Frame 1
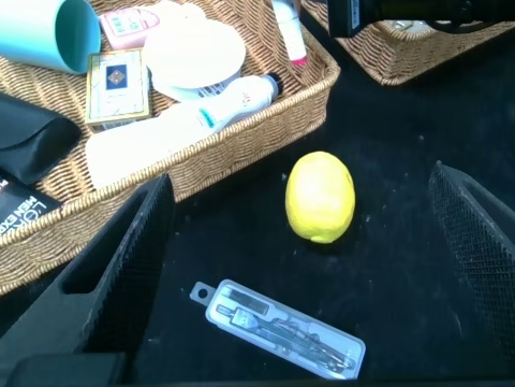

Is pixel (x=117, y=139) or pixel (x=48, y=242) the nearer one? Pixel (x=48, y=242).
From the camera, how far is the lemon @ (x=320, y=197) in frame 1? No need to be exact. Approximately 28 cm.
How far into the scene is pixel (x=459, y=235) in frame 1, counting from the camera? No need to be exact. Approximately 10 cm.
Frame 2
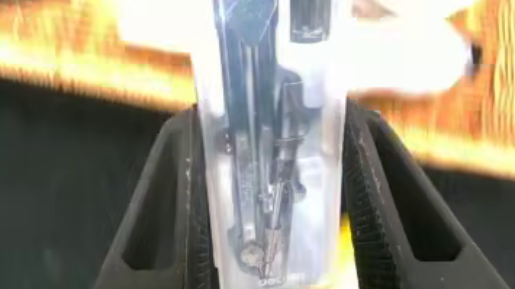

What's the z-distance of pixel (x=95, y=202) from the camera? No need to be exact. Approximately 26 cm.
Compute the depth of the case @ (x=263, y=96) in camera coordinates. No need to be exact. Approximately 10 cm.
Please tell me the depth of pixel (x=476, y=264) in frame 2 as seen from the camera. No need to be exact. Approximately 8 cm.
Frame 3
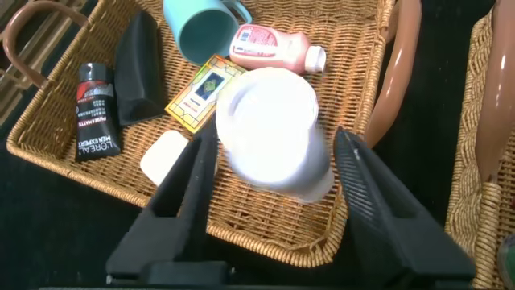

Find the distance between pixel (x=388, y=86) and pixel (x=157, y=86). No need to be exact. Approximately 28 cm.
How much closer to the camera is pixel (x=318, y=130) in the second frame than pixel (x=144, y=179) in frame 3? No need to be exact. 20 cm.
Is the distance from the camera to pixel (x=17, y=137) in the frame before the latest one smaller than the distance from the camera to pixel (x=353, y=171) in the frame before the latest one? No.
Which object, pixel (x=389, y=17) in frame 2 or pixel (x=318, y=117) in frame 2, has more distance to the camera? Pixel (x=389, y=17) in frame 2.
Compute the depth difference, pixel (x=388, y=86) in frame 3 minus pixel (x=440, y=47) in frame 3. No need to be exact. Approximately -13 cm.
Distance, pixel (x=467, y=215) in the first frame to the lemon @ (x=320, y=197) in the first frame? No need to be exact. Approximately 18 cm.
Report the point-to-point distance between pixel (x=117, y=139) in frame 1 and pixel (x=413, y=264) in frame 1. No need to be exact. Approximately 29 cm.
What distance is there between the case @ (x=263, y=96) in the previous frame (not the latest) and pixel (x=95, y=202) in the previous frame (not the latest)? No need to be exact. Approximately 19 cm.
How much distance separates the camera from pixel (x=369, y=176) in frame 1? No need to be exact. Approximately 35 cm.
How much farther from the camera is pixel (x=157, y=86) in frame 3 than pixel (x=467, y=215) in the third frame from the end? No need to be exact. 24 cm.
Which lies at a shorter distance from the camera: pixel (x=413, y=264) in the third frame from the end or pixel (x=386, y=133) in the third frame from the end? Pixel (x=413, y=264) in the third frame from the end.
